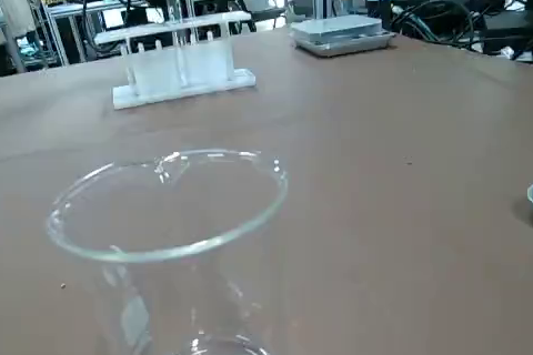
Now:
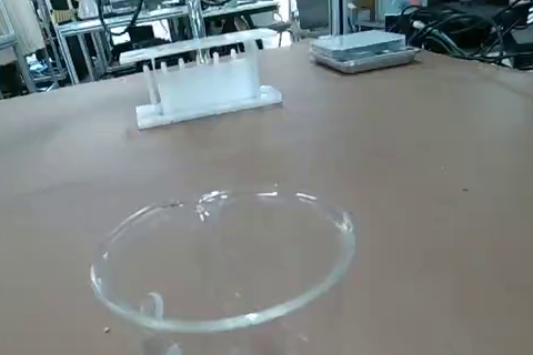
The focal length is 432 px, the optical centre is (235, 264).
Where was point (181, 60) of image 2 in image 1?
[158, 42]
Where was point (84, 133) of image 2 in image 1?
[63, 113]
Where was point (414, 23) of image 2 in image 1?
[394, 9]
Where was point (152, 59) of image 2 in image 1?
[127, 39]
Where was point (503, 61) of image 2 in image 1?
[473, 46]
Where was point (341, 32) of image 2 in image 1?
[324, 16]
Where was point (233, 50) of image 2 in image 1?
[210, 33]
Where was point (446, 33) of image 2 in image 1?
[422, 19]
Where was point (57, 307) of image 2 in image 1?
[19, 269]
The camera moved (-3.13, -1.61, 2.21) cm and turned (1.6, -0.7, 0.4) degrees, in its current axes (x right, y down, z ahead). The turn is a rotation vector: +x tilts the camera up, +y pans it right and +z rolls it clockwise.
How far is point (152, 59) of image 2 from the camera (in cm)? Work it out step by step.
Match in image 1: (127, 39)
Lens distortion: small
Without the rotation = (127, 39) rotated by (-1.6, 0.7, -0.4) degrees = (133, 55)
Disparity in x = 133 - 152 = -19 px
Pixels from centre = 133 - 235 = -102 px
Depth = (focal length × move right - pixels from centre × move ahead) / disparity = (432 × (-3.13) - (-102) × 2.21) / (-19) = (-1352.16 - (-225.42)) / (-19) = -1126.74 / (-19) = 59.3 cm
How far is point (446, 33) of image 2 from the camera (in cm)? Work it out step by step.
Match in image 1: (422, 19)
Lens distortion: small
Without the rotation = (422, 19) rotated by (-1.6, 0.7, -0.4) degrees = (424, 32)
Disparity in x = 424 - 446 = -22 px
Pixels from centre = 424 - 235 = 189 px
Depth = (focal length × move right - pixels from centre × move ahead) / disparity = (432 × (-3.13) - 189 × 2.21) / (-22) = (-1352.16 - 417.69) / (-22) = -1769.85 / (-22) = 80.4 cm
